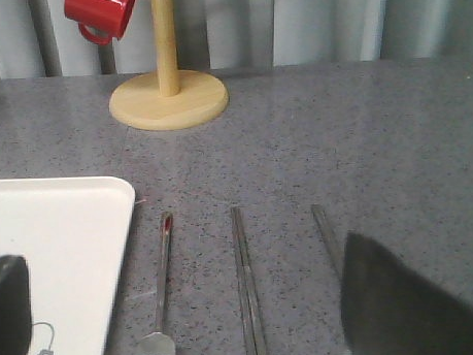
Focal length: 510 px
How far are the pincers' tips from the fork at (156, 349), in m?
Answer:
0.236
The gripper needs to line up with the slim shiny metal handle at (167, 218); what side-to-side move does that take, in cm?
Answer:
left: 1.6
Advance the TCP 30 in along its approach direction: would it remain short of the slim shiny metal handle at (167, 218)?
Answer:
no
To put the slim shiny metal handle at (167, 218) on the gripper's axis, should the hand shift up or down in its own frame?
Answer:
down
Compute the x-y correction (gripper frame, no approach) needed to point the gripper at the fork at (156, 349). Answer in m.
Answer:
left: 0.019, down: 0.166
